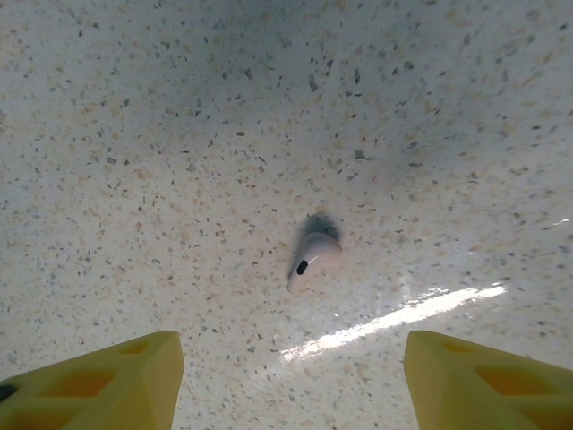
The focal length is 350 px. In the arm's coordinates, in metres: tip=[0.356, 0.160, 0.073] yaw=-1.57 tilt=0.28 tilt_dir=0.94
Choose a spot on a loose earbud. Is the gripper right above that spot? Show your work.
Loose earbud: at (313, 253)
Where the gripper would land: (321, 269)
Error right in the image ~ -0.003 m
Error up in the image ~ 0.007 m
Image right, in the arm's axes = (cos(yaw), sin(yaw)) = (cos(-1.57), sin(-1.57)) = (0.001, -1.000)
Image up, in the arm's axes = (-sin(yaw), cos(yaw)) = (1.000, 0.001)
Move = error right * image right + error up * image up = -0.003 * (0.001, -1.000) + 0.007 * (1.000, 0.001) = (0.007, 0.003) m
New position = tip + move = (0.356, 0.160) + (0.007, 0.003) = (0.363, 0.163) m
Distance to move = sqrt(0.007**2 + 0.003**2) = 0.008 m
Lined up (within 0.02 m)? 0.008 < 0.02, so yes
